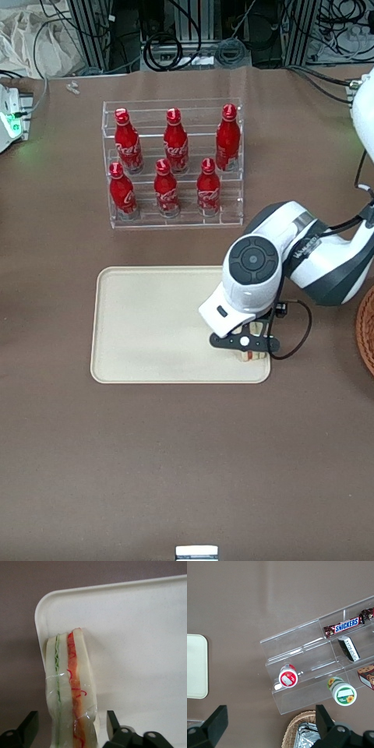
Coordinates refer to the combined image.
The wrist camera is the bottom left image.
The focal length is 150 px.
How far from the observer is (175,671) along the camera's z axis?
8.36 inches

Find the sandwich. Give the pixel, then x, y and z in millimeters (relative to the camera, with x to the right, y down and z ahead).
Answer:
[70,694], at (-23, 39, 150)

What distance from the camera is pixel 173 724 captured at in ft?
0.759

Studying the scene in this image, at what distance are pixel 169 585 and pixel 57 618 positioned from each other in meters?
0.147

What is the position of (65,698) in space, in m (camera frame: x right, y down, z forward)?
(-0.027, 0.043, 0.148)

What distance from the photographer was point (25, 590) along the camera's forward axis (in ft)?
0.636

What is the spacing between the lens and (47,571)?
188 millimetres

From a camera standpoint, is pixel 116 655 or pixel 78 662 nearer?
pixel 78 662

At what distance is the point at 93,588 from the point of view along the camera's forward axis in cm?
19.0

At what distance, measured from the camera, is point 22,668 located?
21.9cm

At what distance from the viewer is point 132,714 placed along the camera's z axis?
0.229 m

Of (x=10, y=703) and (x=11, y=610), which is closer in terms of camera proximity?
(x=11, y=610)

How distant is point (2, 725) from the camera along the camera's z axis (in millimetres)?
242

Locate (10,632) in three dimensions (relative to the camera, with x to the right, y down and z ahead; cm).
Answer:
(-11.3, -3.0, 20.7)

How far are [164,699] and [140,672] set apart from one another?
0.190 feet

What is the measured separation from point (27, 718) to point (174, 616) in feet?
0.672

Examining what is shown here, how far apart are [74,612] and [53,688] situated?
0.326 ft
